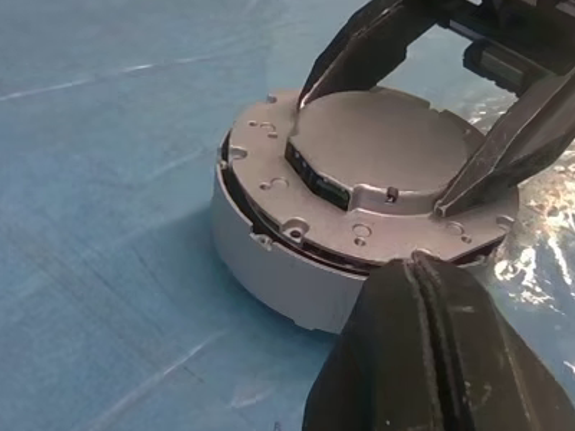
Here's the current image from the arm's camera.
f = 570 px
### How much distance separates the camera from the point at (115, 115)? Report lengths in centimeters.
24.5 cm

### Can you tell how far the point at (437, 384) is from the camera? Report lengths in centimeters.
6.5 cm

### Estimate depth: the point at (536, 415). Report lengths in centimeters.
6.0 cm

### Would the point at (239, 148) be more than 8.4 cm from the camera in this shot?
Yes

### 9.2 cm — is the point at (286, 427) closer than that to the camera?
No

